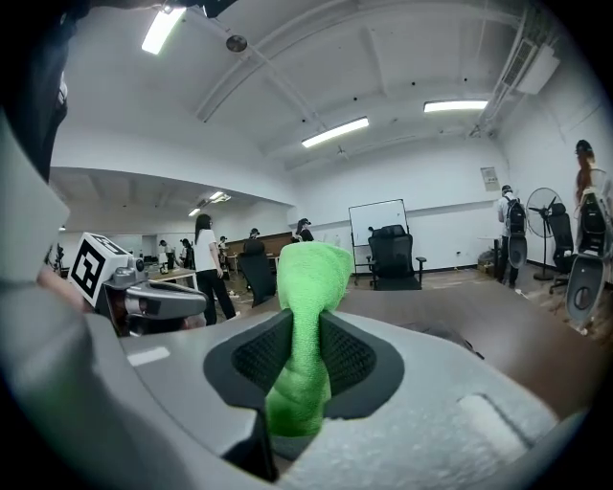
What distance is the surface at (308, 334) from the camera at (m)? Digits only.
0.10

Of the surface at (322, 179) and the surface at (406, 152), which one is farther from the camera?
surface at (322, 179)

Can you tell how far the surface at (299, 131) is from the camera (m)? Digits only.
2.62

